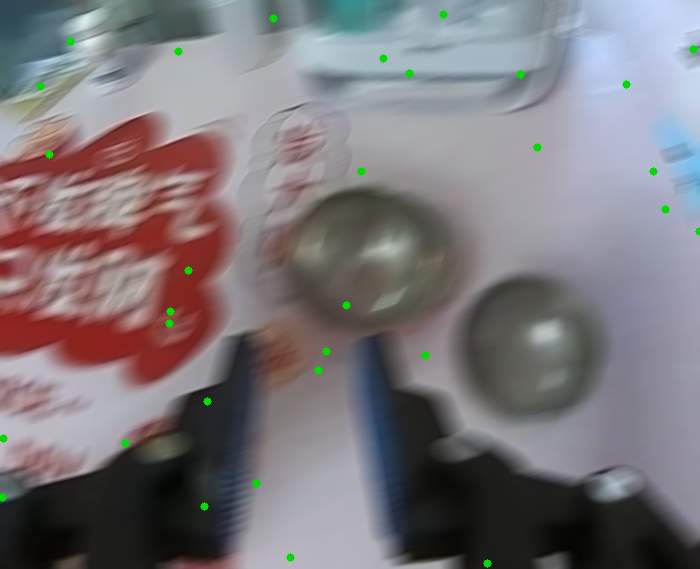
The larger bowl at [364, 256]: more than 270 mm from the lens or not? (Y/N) Y
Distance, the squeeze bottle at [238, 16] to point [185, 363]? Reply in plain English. The distance is about 367 mm.
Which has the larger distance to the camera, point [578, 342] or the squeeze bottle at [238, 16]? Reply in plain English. the squeeze bottle at [238, 16]
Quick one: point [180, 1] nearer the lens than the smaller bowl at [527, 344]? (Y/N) N
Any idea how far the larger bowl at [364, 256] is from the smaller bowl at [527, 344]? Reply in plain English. Looks like 144 mm.
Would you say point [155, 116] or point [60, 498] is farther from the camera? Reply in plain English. The farther one is point [155, 116].
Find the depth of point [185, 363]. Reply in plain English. 417 mm.
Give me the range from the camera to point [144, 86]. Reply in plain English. Close to 565 mm.
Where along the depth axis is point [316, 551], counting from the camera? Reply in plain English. Close to 350 mm.
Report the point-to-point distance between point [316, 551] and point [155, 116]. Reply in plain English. Looks like 479 mm.
